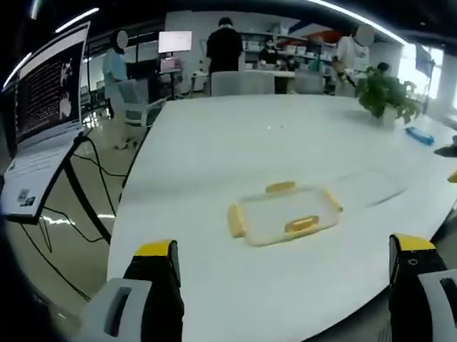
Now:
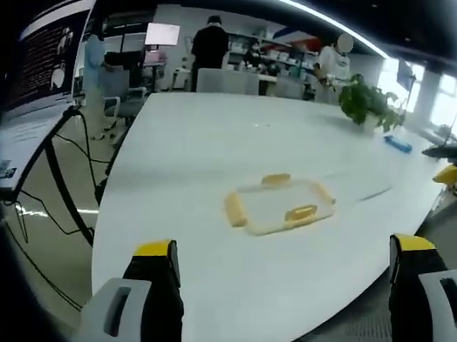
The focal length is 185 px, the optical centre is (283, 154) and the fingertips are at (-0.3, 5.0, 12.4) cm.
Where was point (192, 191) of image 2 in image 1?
[198, 202]
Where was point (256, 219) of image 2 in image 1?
[255, 231]
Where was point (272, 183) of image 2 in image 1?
[276, 191]
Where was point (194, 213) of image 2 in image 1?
[199, 224]
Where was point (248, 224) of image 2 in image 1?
[248, 236]
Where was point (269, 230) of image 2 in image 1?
[268, 241]
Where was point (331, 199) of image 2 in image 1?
[339, 207]
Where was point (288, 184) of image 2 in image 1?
[293, 192]
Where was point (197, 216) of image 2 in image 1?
[201, 226]
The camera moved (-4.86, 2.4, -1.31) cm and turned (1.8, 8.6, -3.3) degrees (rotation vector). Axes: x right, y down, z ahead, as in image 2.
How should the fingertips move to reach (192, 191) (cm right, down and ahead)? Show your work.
In image 1: (198, 202)
Lens distortion: significant, but it mostly cancels in the depth
Without the rotation = (198, 202) rotated by (-1.8, -8.6, 3.3) degrees = (157, 206)
Parallax in x = 157 - 192 = -35 px
Pixels from centre = 157 - 283 = -126 px
Depth = (focal length * move right - pixels from centre * move ahead) / parallax = (185 * (-4.86) - (-126) * (-1.31)) / (-35) = (-899.1 - 165.06) / (-35) = -1064.16 / (-35) = 30.4 cm
Right of the camera ~ -16.7 cm
Down from the camera ~ 6.7 cm
From the fingertips = (right, down, depth) - fingertips = (-16.7, 6.7, 30.4) - (-0.3, 5.0, 12.4) = (-16.4, 1.7, 18.0) cm
Between the fingers? no
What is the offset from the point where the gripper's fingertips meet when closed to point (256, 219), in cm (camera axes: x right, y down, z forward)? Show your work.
In image 1: (255, 231)
Lens distortion: small
Without the rotation = (255, 231) rotated by (-1.8, -8.6, 3.3) degrees = (220, 238)
Parallax in x = 220 - 256 = -36 px
Pixels from centre = 220 - 283 = -63 px
Depth = (focal length * move right - pixels from centre * move ahead) / parallax = (185 * (-4.86) - (-63) * (-1.31)) / (-36) = (-899.1 - 82.53) / (-36) = -981.63 / (-36) = 27.3 cm
Right of the camera ~ -4.2 cm
Down from the camera ~ 10.2 cm
From the fingertips = (right, down, depth) - fingertips = (-4.2, 10.2, 27.3) - (-0.3, 5.0, 12.4) = (-3.9, 5.2, 14.9) cm
Between the fingers? no
